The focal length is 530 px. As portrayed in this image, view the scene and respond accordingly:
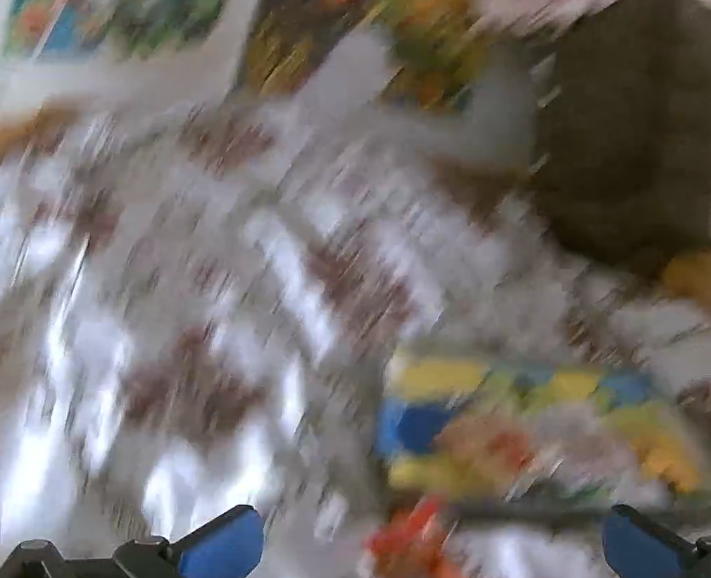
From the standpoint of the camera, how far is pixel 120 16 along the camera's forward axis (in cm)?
92.1

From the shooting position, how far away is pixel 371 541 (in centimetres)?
32.3

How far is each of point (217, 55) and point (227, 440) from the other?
89.4 cm

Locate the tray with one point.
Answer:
(533, 431)

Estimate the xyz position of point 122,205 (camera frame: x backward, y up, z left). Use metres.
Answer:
(-0.608, 0.112, 0.290)

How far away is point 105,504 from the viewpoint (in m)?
0.273

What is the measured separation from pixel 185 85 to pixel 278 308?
688 mm

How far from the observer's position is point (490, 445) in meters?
0.431

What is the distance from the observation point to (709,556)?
0.069m

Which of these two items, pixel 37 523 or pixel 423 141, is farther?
pixel 423 141

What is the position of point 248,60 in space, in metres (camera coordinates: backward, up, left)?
(-1.026, 0.485, 0.235)

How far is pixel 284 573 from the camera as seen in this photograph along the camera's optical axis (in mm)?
280

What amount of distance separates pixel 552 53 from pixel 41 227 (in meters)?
0.918

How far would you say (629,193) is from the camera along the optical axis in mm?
835

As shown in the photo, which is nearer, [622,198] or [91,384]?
[91,384]

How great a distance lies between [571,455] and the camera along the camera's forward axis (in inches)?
17.81

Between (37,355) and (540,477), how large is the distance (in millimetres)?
415
